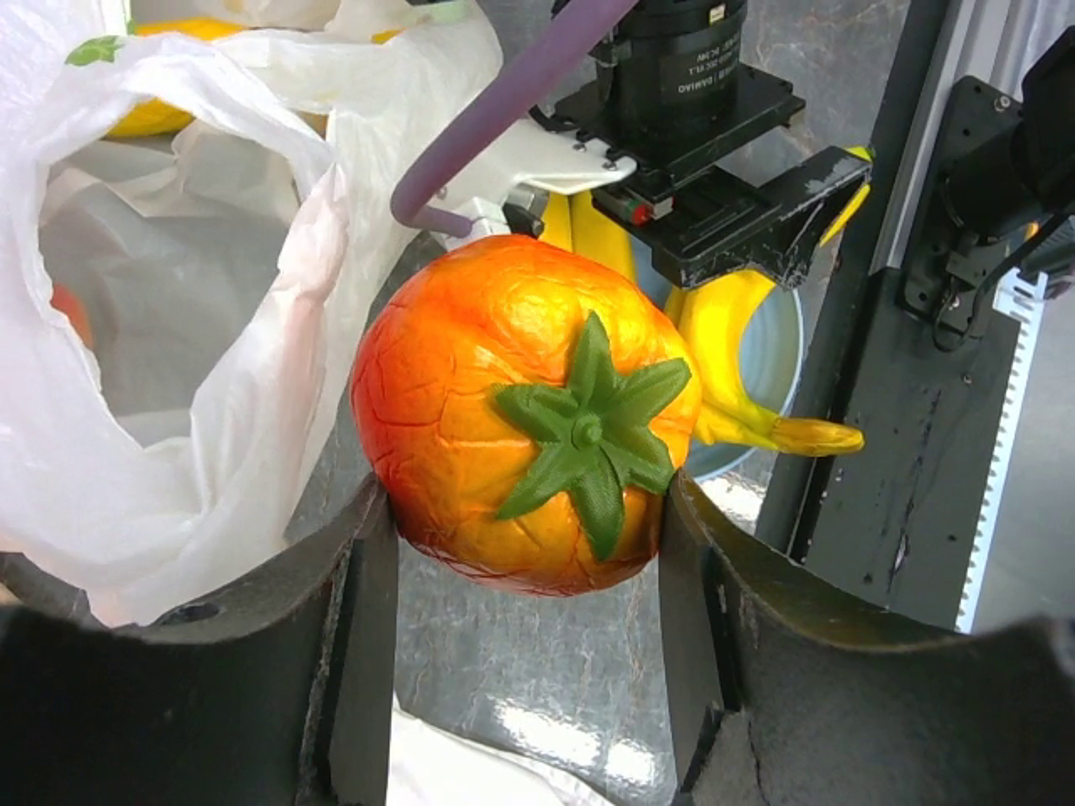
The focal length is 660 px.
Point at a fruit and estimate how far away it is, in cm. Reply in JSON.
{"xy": [487, 390], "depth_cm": 11.7}
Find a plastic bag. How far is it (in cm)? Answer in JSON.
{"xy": [152, 524], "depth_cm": 18.6}
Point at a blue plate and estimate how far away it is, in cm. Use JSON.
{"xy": [770, 351], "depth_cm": 40.6}
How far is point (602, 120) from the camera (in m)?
0.269
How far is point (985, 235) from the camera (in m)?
0.454
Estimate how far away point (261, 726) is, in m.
0.062
